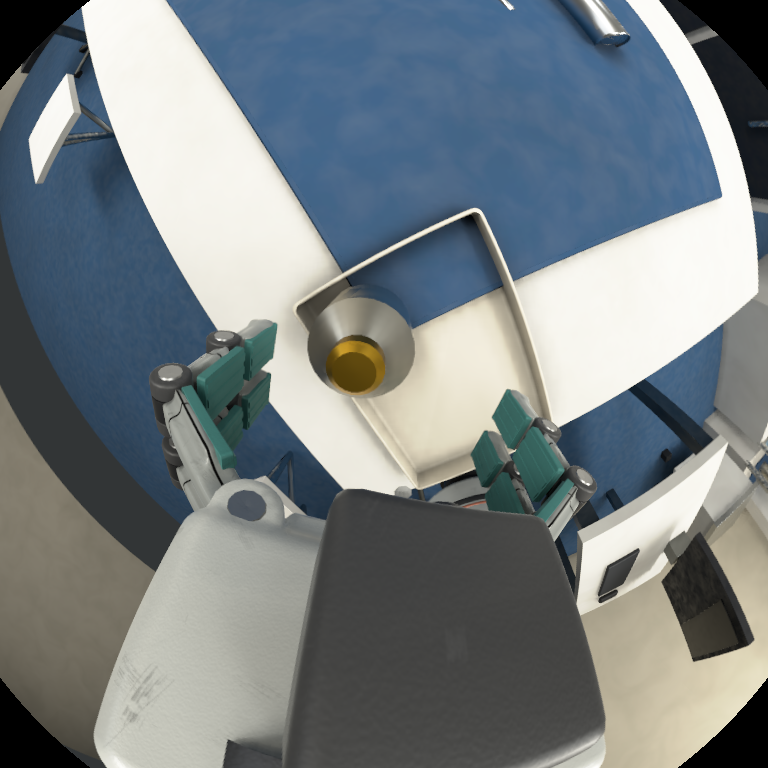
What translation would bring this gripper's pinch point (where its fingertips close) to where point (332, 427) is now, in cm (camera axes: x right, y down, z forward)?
(-6.7, 5.0, 22.1)

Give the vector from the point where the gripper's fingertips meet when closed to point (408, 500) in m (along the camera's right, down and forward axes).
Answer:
(0.003, 0.008, -0.117)

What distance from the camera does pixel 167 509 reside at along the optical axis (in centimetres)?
179.1

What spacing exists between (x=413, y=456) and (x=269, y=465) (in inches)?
50.08

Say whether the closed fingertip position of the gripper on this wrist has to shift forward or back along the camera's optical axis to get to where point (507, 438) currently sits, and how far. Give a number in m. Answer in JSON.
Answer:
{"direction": "back", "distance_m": 0.019}

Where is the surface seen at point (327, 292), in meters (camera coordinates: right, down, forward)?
(-0.058, -0.094, 0.287)

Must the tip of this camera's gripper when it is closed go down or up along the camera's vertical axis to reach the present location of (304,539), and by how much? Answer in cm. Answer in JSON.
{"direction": "down", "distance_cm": 2.2}

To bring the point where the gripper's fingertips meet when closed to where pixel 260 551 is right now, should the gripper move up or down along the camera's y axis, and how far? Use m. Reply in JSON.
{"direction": "down", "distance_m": 0.021}

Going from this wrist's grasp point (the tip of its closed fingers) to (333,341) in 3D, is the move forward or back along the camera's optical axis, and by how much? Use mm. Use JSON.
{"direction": "forward", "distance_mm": 59}

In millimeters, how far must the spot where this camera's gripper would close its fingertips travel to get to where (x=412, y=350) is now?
88

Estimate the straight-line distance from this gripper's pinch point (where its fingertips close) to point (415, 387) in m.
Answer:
0.189

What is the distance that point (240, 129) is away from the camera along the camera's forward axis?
0.655ft

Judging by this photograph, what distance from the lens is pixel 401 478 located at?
1.347 ft

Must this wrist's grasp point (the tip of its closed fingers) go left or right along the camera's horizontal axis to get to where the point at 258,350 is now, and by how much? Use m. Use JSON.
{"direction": "left", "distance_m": 0.055}

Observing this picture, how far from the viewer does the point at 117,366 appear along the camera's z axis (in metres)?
1.178

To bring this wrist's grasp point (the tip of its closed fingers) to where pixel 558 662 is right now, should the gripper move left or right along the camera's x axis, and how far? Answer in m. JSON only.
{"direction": "right", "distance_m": 0.017}

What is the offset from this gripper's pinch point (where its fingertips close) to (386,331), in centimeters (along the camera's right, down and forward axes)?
(0.2, -4.4, 6.1)

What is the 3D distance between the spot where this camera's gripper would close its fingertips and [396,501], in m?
0.118

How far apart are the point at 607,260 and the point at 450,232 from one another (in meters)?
0.201

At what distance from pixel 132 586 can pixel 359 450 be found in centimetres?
500.0
